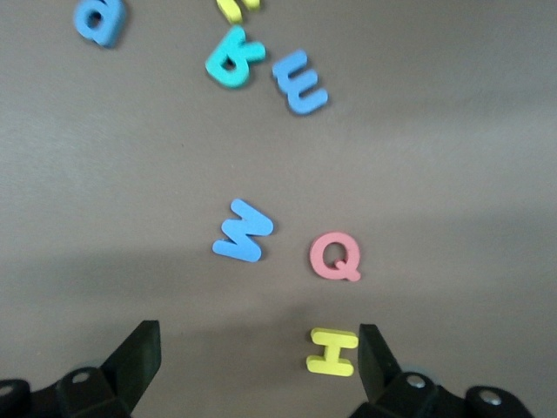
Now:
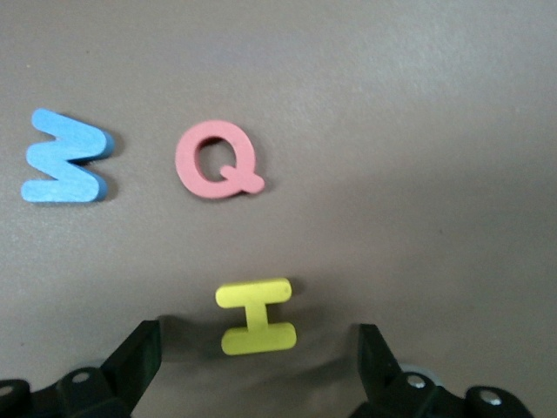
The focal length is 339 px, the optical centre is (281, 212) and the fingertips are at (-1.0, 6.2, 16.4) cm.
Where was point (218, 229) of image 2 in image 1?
[322, 295]
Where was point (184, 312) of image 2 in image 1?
[289, 339]
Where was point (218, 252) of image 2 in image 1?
[319, 309]
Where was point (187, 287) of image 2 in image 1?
[294, 325]
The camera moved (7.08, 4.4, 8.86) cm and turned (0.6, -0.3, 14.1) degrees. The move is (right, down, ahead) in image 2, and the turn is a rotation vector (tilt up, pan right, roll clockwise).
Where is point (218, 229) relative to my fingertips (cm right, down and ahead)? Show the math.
Match in image 1: (322, 295)
Lens distortion: small
With the camera's turn undone = (322, 295) rotated by (-0.6, 0.3, -14.1) degrees = (343, 286)
Shift in x = 343 - 218 = 125 px
Pixels from centre = 343 - 281 = 62 px
Depth = (focal length * move right - pixels from centre * move ahead) / shift = (339 * 7.08 - 62 * 8.86) / 125 = (2400.12 - 549.32) / 125 = 1850.8 / 125 = 14.8 cm
Right of the camera = (x - centre x) * depth / focal length = (218 - 281) * 14.8 / 339 = -2.8 cm
Down from the camera = (y - centre y) * depth / focal length = (229 - 212) * 14.8 / 339 = 0.7 cm
Offset = (right, down, depth) - fingertips = (-2.8, 0.7, 14.8) - (-1.0, 6.2, 16.4) = (-1.8, -5.5, -1.6) cm
Would closing now pinch that exact spot? no
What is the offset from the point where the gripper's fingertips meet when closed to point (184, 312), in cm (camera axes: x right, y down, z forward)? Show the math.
Match in image 1: (289, 339)
Lens distortion: small
With the camera's turn undone = (289, 339) rotated by (-0.6, 0.3, -14.1) degrees = (322, 337)
Shift in x = 322 - 184 = 138 px
Pixels from centre = 322 - 281 = 41 px
Depth = (focal length * move right - pixels from centre * move ahead) / shift = (339 * 7.08 - 41 * 8.86) / 138 = (2400.12 - 363.26) / 138 = 2036.86 / 138 = 14.8 cm
Right of the camera = (x - centre x) * depth / focal length = (184 - 281) * 14.8 / 339 = -4.2 cm
Down from the camera = (y - centre y) * depth / focal length = (312 - 212) * 14.8 / 339 = 4.4 cm
Offset = (right, down, depth) - fingertips = (-4.2, 4.4, 14.8) - (-1.0, 6.2, 16.4) = (-3.2, -1.8, -1.6) cm
Would closing now pinch that exact spot? no
